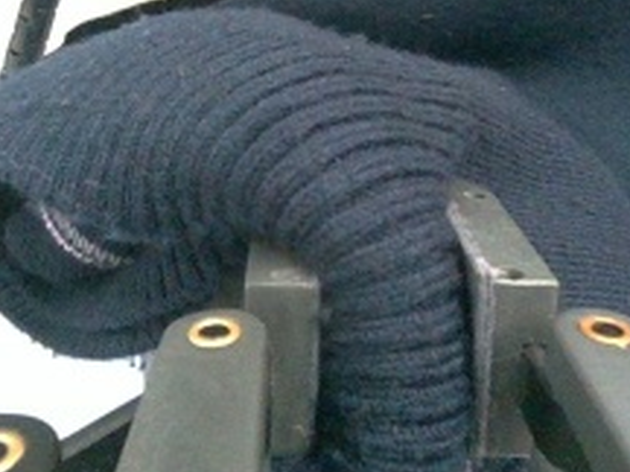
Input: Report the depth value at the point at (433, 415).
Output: 8.6 cm
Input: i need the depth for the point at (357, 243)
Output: 9.0 cm
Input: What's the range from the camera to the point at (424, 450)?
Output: 8.7 cm
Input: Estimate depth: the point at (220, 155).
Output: 9.4 cm
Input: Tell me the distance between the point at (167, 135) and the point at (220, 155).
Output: 1.0 cm
